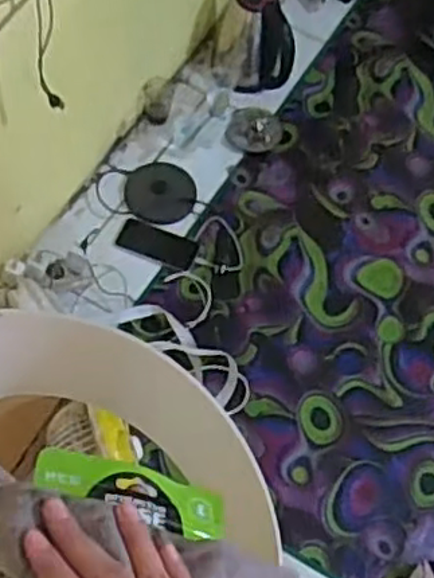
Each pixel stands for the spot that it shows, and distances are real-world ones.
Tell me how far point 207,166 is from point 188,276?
264mm

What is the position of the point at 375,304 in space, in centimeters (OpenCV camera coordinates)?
(31.0, 3.3, 164.4)

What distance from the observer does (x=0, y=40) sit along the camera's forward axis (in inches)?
47.47

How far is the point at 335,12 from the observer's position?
80.20 inches

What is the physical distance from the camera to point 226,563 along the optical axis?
425 mm

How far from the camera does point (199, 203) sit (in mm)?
1726

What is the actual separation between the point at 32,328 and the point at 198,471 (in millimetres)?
211

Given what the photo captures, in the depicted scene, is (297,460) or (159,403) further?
(297,460)

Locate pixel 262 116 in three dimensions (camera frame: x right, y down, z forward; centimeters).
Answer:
(9.6, -36.9, 183.2)

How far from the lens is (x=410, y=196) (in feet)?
5.885

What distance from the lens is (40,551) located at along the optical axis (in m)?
0.380

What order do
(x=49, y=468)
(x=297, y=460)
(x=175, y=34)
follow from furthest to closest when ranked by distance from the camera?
(x=175, y=34) → (x=297, y=460) → (x=49, y=468)

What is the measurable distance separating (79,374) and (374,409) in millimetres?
872

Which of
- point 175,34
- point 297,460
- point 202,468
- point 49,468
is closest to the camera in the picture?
point 49,468

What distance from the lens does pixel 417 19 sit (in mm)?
2008

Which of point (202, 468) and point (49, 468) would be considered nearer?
point (49, 468)

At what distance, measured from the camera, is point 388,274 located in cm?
167.7

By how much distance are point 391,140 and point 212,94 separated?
400mm

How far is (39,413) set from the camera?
52.59 inches

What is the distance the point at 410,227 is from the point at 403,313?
0.207 metres

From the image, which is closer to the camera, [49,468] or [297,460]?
[49,468]

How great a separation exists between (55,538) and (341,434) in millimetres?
1170

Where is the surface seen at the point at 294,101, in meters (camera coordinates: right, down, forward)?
(0.169, -0.409, 1.883)
